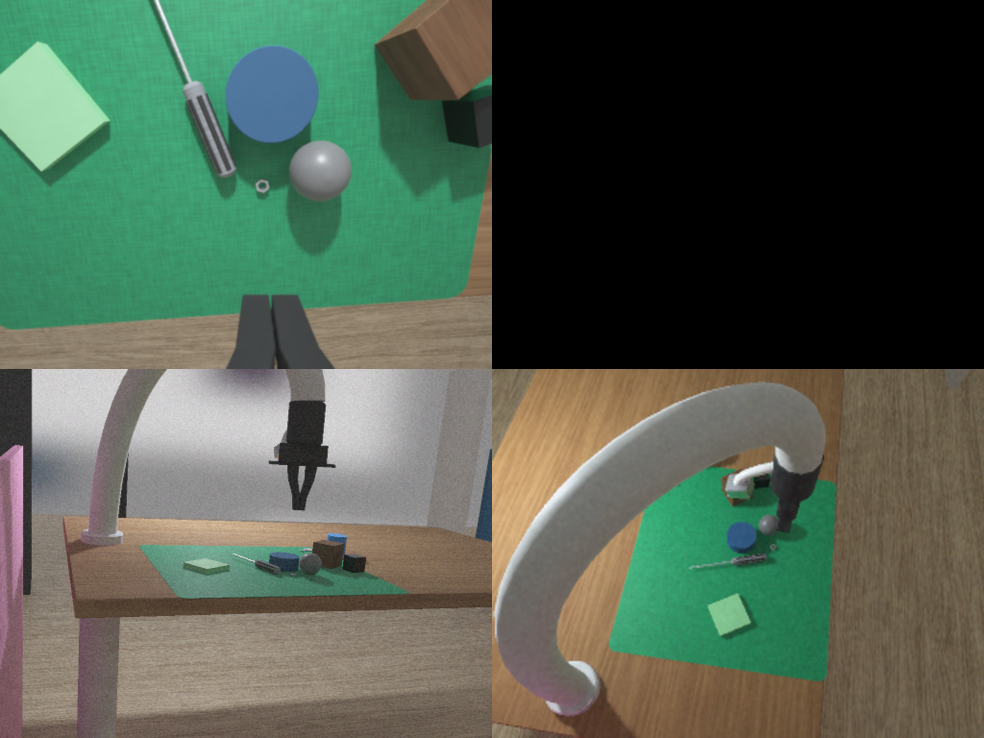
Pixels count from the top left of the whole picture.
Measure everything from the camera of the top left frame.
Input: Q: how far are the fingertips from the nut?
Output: Approx. 12.5 cm
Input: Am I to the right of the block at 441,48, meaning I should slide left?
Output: No
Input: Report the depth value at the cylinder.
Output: Approx. 18.2 cm
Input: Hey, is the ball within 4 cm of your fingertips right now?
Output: No
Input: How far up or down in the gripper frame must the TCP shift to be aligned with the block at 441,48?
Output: Up 10.2 cm
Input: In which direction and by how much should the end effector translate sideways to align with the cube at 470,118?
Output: Right 14.1 cm
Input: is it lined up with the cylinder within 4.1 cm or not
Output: No
